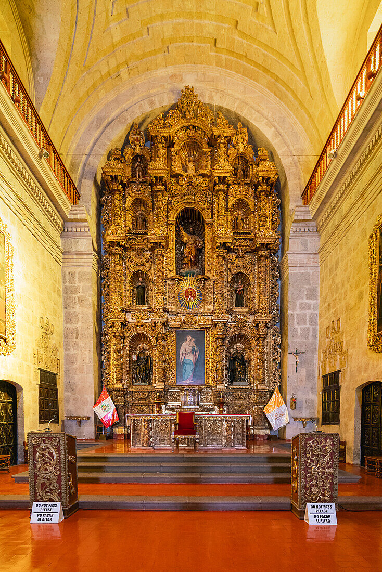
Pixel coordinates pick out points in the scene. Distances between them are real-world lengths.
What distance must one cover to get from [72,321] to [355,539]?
31.3 feet

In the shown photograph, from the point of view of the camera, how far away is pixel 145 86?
1352 centimetres

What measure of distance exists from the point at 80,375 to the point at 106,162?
6706 mm

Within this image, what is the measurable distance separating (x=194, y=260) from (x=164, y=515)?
9.66m

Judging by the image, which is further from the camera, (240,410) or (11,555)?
(240,410)

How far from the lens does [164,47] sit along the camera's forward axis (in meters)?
12.9

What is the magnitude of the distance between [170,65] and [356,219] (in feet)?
27.5

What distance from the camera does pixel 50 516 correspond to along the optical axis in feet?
16.8

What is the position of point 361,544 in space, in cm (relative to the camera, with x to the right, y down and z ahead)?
(180, 274, 446)

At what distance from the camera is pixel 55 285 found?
38.4ft

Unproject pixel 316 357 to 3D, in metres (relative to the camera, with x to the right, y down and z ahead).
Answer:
(3.55, 2.03, 11.96)

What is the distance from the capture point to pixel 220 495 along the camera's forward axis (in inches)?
245

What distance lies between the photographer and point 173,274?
45.4 ft

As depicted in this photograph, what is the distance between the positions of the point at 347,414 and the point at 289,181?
713cm

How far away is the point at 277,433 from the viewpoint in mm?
12898

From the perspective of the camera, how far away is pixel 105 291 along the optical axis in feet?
44.2

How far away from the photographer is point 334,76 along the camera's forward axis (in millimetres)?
11102

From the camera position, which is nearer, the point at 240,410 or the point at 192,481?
the point at 192,481

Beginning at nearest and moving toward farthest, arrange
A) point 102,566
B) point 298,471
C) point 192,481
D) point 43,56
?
point 102,566, point 298,471, point 192,481, point 43,56

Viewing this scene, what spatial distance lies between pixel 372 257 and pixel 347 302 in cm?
184

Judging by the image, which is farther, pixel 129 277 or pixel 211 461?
pixel 129 277

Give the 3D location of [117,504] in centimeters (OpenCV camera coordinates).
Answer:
(-100, 297, 574)

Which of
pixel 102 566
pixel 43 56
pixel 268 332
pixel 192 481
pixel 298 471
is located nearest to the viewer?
pixel 102 566
